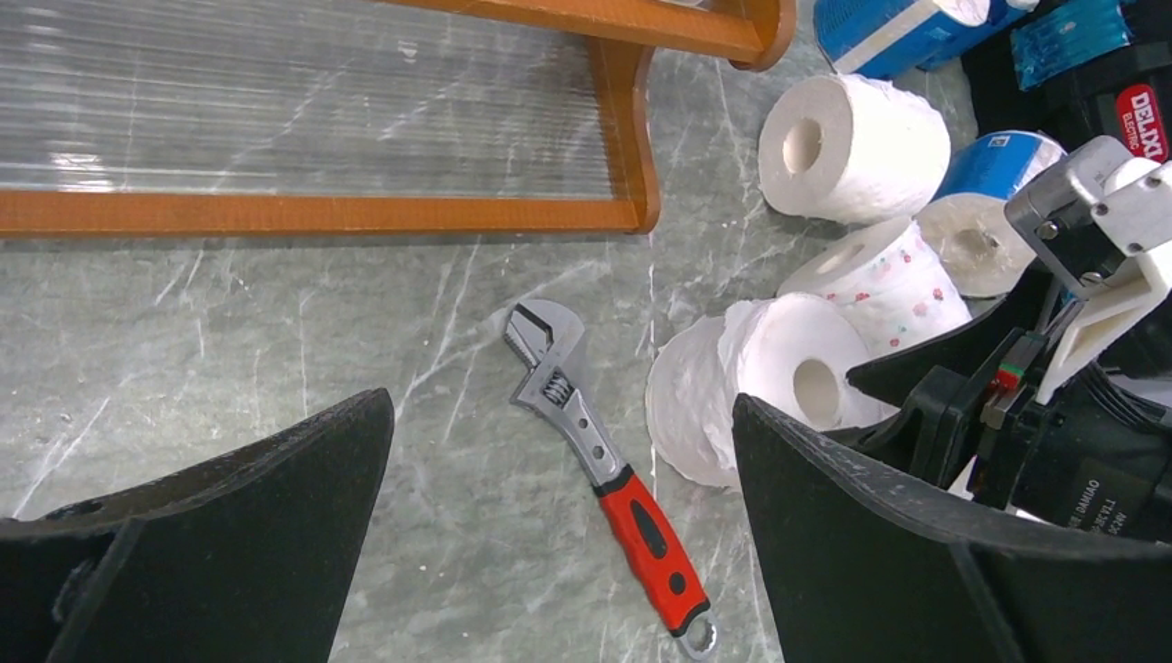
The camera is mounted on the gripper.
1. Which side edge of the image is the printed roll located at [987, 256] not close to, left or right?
left
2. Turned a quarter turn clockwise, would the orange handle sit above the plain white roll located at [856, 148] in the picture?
yes
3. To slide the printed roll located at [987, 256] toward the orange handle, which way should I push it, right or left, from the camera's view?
left
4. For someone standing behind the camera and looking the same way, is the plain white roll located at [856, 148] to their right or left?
right
